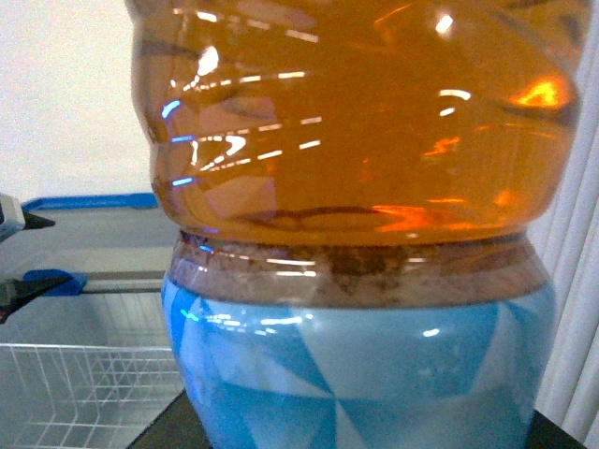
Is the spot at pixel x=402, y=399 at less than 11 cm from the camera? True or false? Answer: true
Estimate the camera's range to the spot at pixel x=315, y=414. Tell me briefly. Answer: Roughly 7.2 cm from the viewpoint.
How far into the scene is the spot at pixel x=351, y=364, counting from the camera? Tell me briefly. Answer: Looks like 7.5 cm.
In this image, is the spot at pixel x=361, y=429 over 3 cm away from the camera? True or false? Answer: true
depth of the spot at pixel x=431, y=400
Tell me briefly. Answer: 7.2 cm or so.
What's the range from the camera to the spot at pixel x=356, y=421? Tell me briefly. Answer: Roughly 7.1 cm from the viewpoint.
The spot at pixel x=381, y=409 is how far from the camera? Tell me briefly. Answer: Maybe 7.1 cm.
